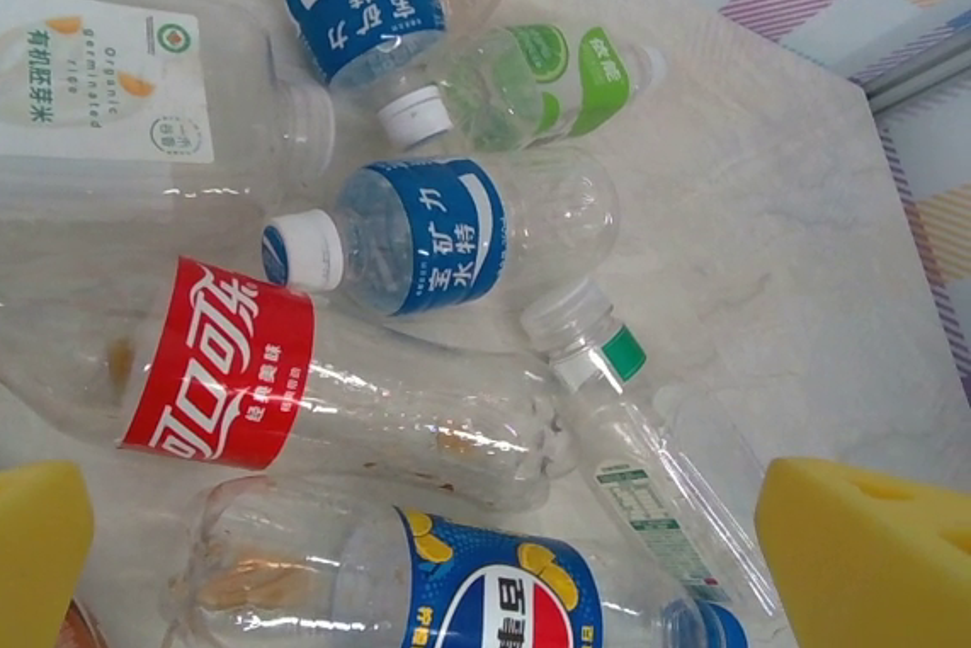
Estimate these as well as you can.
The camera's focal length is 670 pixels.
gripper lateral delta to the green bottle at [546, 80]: Right 0.063 m
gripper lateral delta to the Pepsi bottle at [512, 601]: Right 0.030 m
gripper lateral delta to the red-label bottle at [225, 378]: Left 0.057 m
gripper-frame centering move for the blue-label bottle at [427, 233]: Right 0.004 m; down 0.033 m
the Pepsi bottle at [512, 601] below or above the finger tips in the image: Below
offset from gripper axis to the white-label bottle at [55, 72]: Left 0.116 m; up 0.029 m
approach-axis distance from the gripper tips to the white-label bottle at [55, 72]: 0.146 m
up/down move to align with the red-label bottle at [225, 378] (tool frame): Down 0.048 m
